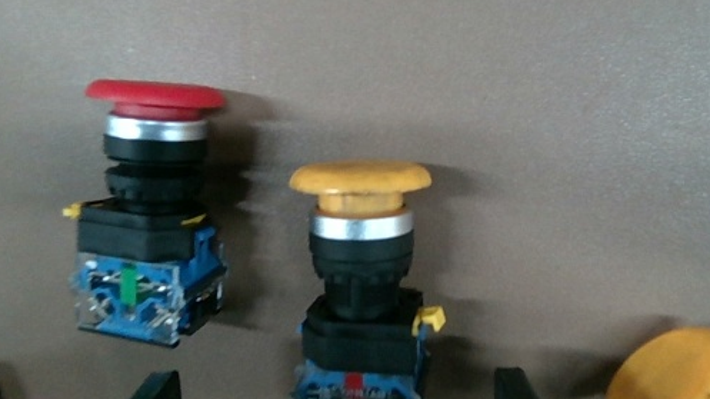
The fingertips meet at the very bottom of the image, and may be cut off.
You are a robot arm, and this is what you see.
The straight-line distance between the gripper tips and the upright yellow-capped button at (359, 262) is 0.044 meters.
